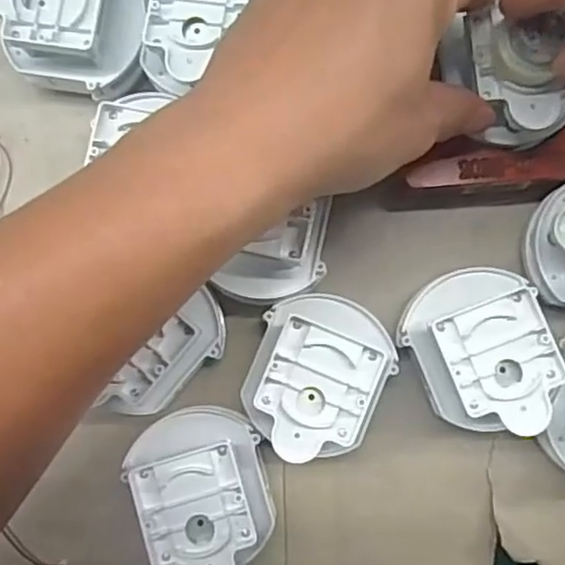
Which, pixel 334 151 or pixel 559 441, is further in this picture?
pixel 559 441

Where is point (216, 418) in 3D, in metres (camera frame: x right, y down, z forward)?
(-0.030, 0.060, 0.298)

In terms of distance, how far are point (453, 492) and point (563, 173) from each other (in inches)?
6.20

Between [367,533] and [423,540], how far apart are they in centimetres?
2.6

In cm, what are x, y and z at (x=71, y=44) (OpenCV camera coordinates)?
(-9.5, -10.7, 29.3)

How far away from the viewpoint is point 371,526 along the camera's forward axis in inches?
12.70

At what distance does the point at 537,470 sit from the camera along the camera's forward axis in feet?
1.06

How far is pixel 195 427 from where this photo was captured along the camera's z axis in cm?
29.8

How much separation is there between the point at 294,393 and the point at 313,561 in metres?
0.10

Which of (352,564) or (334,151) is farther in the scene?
(352,564)

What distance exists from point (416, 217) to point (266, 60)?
0.479 feet

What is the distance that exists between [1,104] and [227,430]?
0.20m

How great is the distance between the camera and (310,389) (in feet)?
0.91

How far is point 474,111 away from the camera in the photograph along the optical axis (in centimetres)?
27.0

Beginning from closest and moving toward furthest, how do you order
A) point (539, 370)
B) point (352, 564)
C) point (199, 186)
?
1. point (199, 186)
2. point (539, 370)
3. point (352, 564)

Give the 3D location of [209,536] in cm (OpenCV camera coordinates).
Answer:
(-3.0, 10.4, 27.6)

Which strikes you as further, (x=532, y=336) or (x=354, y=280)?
(x=354, y=280)

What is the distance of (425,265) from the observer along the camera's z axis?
34.0 cm

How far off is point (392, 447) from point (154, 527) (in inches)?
4.69

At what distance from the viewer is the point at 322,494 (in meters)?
0.32

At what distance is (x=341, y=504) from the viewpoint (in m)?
0.32

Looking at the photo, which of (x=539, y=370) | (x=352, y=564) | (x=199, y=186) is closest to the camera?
(x=199, y=186)

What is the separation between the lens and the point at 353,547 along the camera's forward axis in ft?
1.06
